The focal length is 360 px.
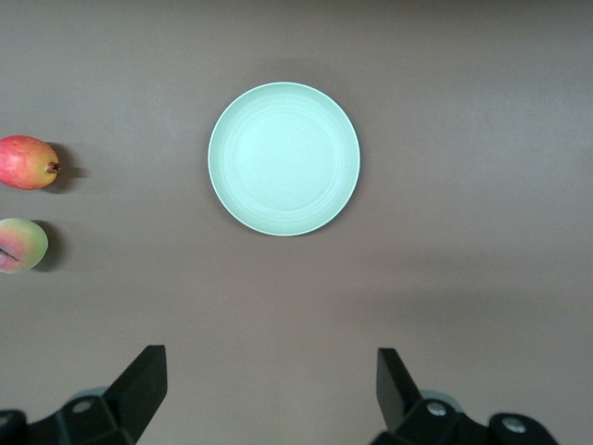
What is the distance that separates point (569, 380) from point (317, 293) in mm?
450

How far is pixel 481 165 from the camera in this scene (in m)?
0.553

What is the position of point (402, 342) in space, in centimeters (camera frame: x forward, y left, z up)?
(59.2, -17.2, -19.6)

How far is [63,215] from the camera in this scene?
0.576 m

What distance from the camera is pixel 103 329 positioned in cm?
60.0

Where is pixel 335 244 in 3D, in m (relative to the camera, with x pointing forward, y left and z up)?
(0.573, -0.059, -0.032)

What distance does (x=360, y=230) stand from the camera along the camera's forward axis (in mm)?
569

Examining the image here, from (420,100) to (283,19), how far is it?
0.782 feet

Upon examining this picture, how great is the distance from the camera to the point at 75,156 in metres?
0.562

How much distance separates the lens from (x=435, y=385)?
601 mm

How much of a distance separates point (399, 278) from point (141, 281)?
422mm

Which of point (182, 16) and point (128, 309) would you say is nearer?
point (182, 16)

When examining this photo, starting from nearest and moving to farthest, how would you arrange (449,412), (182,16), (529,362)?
(449,412) → (182,16) → (529,362)

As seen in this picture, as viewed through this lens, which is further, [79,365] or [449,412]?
[79,365]

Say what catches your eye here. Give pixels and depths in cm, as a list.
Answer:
- pomegranate-like fruit (27,162): 49.8 cm
- green plate (284,158): 55.2 cm
- peach (20,243): 51.8 cm

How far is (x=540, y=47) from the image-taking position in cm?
52.8

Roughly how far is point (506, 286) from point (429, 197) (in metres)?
0.195

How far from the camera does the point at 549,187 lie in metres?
0.555
